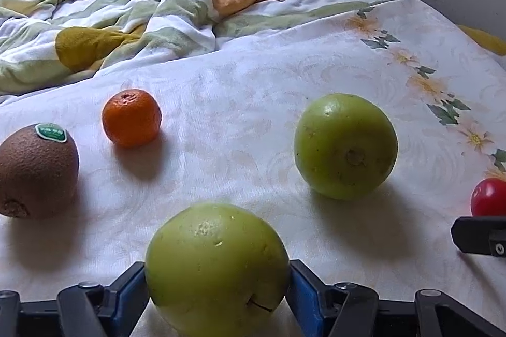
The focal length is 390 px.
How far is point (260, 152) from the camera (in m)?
0.22
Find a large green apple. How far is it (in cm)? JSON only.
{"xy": [216, 263], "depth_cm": 11.8}
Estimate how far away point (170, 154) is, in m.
0.22
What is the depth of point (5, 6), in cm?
78.0
